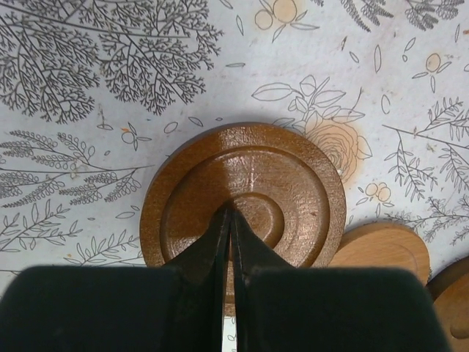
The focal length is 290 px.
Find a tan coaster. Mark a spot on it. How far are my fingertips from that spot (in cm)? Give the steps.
Where the fingertips would meet: at (229, 215), depth ~ 14.9 cm
Tan coaster: at (282, 182), depth ~ 14.6 cm
Forward = object depth - fingertip depth = 14.6 - 14.9 = -0.3 cm
Right of the fingertips ~ 2.7 cm
Down from the fingertips ~ -1.7 cm
Total distance = sqrt(forward**2 + right**2 + down**2) = sqrt((-0.3)**2 + 2.7**2 + (-1.7)**2) = 3.2 cm
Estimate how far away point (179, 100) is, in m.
0.13
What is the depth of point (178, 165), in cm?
13.2
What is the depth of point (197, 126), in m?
0.14
